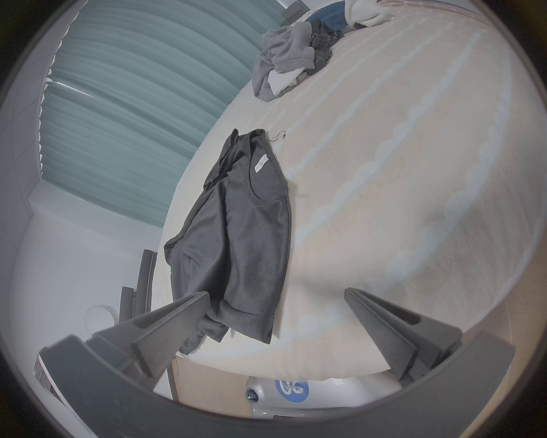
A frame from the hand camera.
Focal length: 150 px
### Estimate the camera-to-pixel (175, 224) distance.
approx. 25.5 inches

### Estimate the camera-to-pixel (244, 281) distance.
approx. 6.3 inches

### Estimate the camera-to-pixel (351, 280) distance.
approx. 3.8 inches

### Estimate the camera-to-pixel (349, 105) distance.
approx. 5.7 inches

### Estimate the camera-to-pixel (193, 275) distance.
approx. 11.0 inches

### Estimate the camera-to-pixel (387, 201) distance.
approx. 3.7 inches

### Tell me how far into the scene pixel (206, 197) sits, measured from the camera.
approx. 14.6 inches

